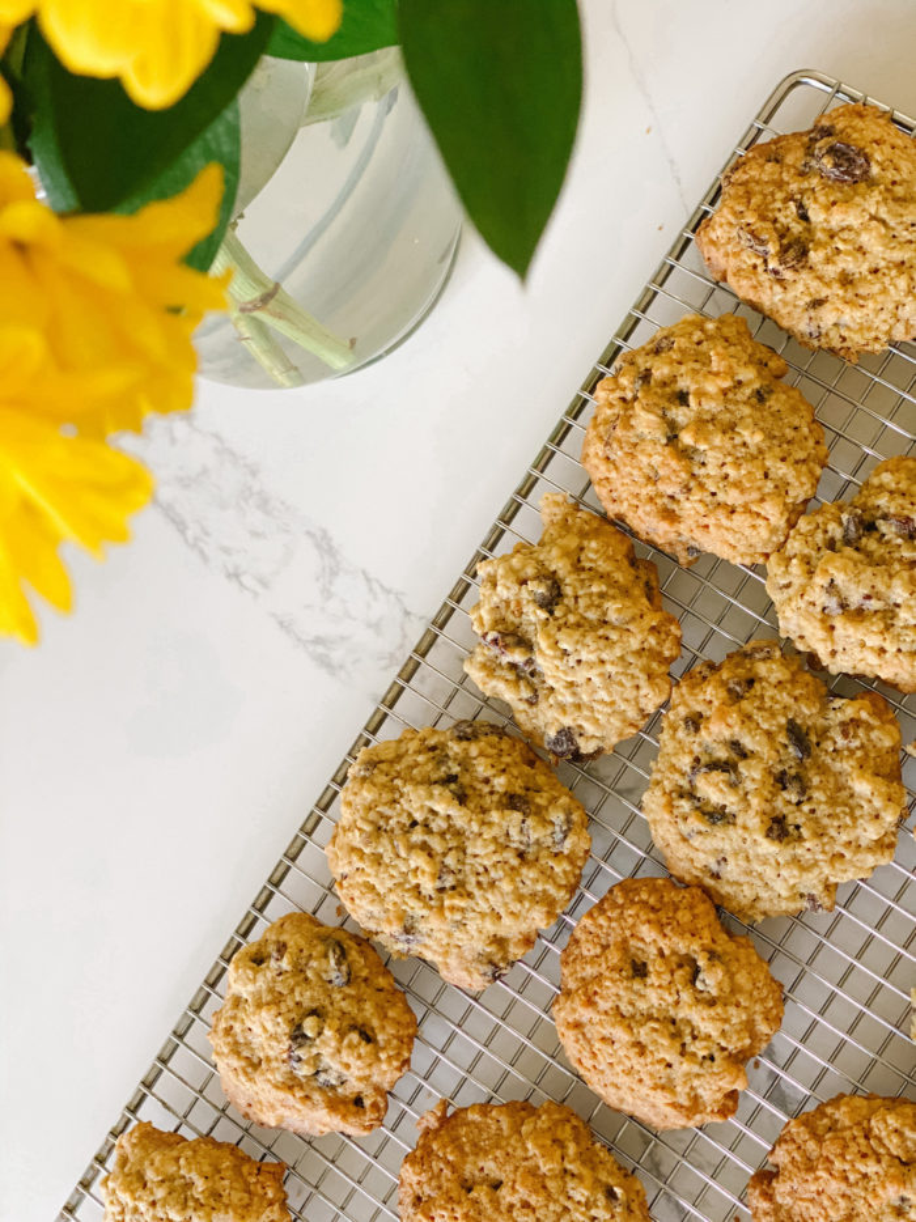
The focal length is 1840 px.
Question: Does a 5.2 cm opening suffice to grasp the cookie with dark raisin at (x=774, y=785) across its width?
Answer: No.

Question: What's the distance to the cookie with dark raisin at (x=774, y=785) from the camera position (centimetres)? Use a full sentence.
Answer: The cookie with dark raisin at (x=774, y=785) is at a depth of 55.4 cm.

